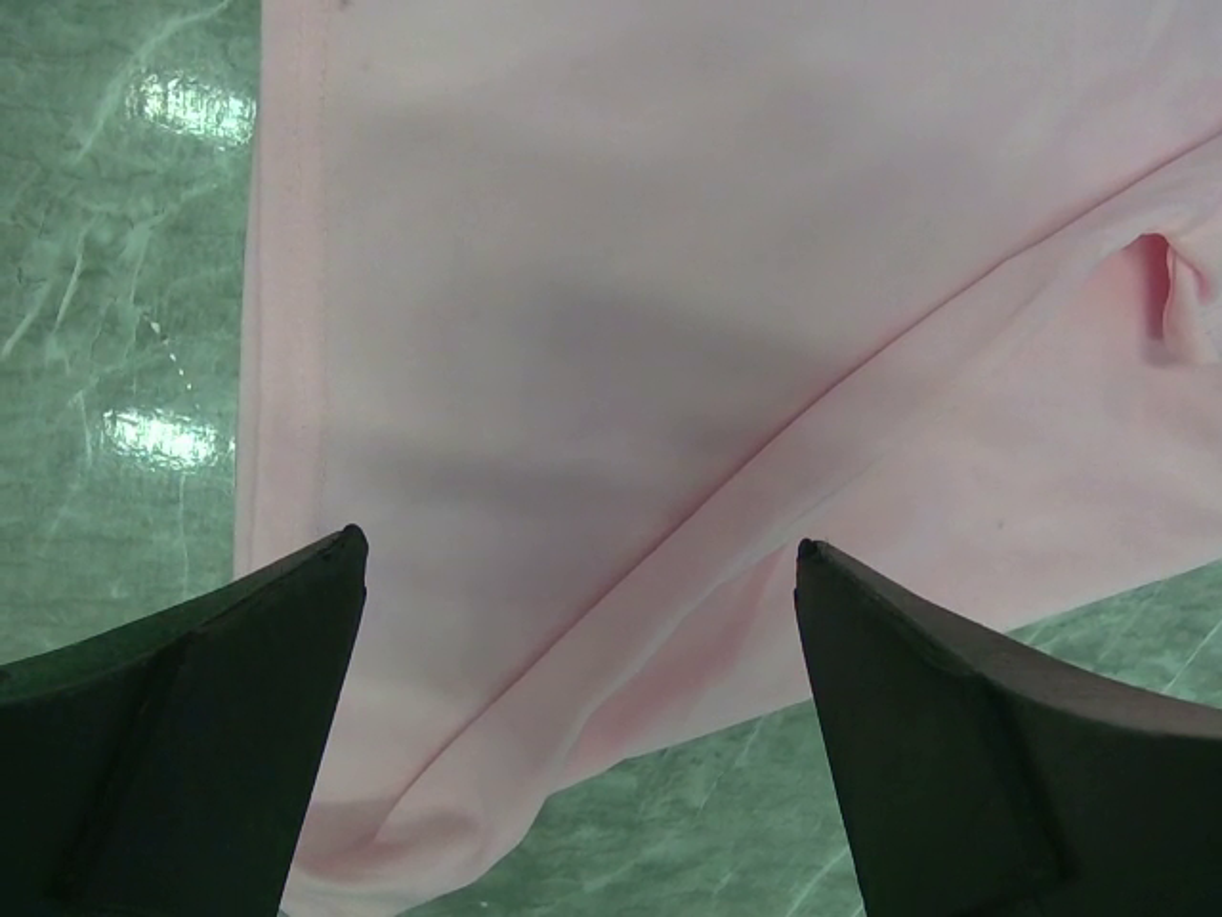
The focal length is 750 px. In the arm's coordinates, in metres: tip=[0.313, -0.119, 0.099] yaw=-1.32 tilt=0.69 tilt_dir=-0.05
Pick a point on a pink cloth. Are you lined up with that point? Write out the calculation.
Pink cloth: pixel (638, 295)
Spot straight below the gripper: (526, 457)
Offset right in the image ≈ 0.034 m
Offset up in the image ≈ 0.049 m
Image right, in the arm's axes = (cos(yaw), sin(yaw)) = (cos(-1.32), sin(-1.32)) = (0.248, -0.969)
Image up, in the arm's axes = (-sin(yaw), cos(yaw)) = (0.969, 0.248)
Move = offset right × image right + offset up × image up = 0.034 × (0.248, -0.969) + 0.049 × (0.969, 0.248) = (0.056, -0.021) m
New position = tip + move = (0.313, -0.119) + (0.056, -0.021) = (0.369, -0.140) m
Distance to move = √(0.056² + (-0.021)²) = 0.060 m
Lined up (within 0.02 m)? 0.060 ≥ 0.02, so no
